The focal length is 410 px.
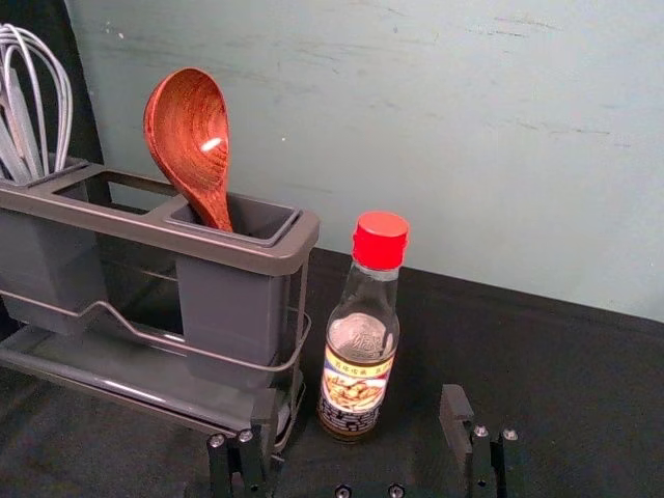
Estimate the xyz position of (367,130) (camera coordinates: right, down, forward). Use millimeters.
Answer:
(66, -217, 740)

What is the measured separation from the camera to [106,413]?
293 mm

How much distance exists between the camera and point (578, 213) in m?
0.729

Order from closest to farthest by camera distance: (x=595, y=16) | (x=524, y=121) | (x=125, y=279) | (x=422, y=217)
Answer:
(x=125, y=279)
(x=595, y=16)
(x=524, y=121)
(x=422, y=217)

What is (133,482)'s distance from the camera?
25.4 cm

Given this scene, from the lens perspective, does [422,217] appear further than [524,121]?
Yes

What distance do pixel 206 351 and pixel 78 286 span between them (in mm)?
111

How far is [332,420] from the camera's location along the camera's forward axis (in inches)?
11.10

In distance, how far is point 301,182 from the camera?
2.689ft

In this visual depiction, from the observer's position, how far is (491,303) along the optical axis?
18.22 inches

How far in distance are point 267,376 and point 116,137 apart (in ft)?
2.631

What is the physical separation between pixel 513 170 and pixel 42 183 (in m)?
0.694

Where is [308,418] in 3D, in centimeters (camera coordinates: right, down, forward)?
(-1.7, 12.8, 30.9)

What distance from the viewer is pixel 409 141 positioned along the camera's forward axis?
733 mm

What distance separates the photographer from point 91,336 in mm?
339

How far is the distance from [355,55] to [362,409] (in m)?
0.598

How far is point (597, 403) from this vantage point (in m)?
0.352

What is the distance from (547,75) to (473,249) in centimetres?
32.9

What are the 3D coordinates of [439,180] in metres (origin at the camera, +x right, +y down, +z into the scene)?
(0.200, -0.130, 0.755)

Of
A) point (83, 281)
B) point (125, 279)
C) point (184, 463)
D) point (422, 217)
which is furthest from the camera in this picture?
point (422, 217)

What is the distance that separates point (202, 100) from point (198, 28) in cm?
59.2

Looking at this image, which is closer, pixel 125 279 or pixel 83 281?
pixel 83 281

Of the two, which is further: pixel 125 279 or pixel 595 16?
pixel 595 16
